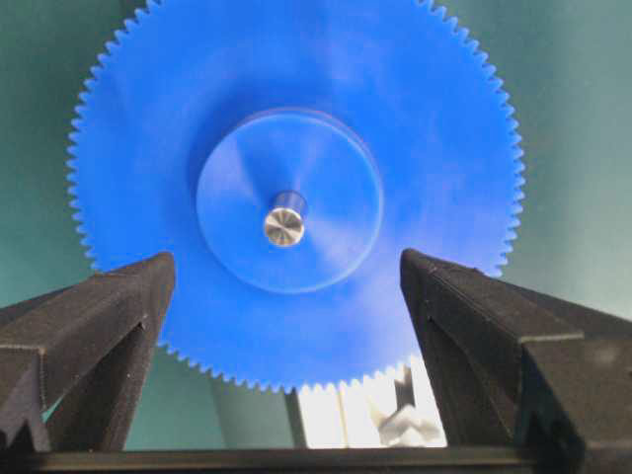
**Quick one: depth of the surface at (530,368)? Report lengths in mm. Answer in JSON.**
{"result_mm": 90}

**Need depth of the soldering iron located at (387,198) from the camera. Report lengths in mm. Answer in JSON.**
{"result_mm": null}

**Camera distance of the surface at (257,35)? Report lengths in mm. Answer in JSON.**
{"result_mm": 209}

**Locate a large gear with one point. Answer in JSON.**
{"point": [296, 110]}

